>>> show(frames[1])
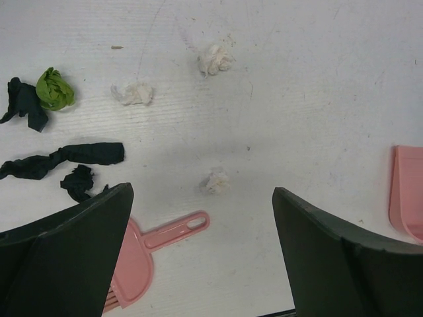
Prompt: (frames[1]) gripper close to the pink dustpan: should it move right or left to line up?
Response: Right

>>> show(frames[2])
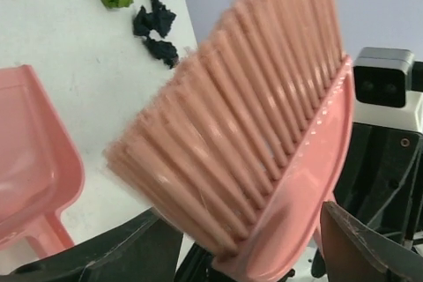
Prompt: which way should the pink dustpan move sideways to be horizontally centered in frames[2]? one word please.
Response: Right

